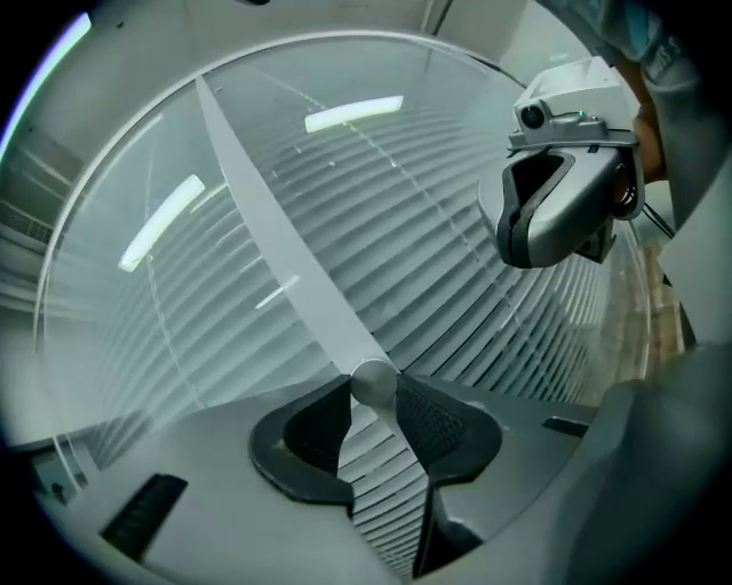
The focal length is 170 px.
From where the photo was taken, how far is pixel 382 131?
0.828 ft

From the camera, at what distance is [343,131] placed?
241 millimetres
